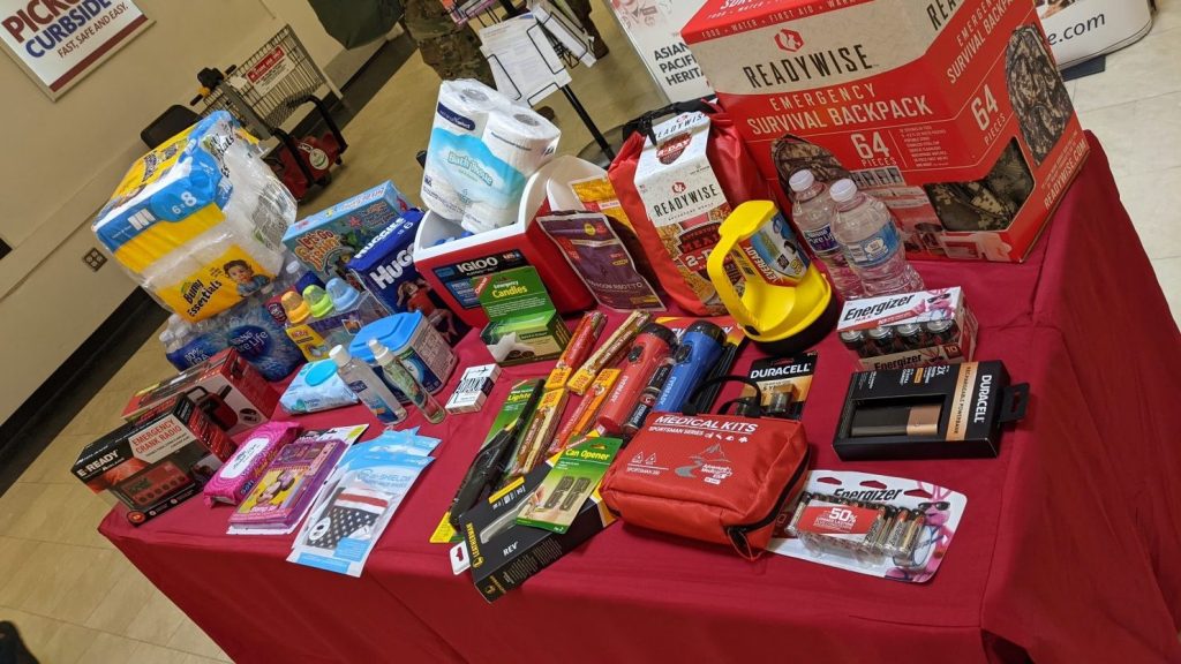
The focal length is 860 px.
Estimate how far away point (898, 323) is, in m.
1.204
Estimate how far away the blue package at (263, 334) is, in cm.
235.0
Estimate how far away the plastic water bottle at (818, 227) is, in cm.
135.4
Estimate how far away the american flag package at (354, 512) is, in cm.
172.7
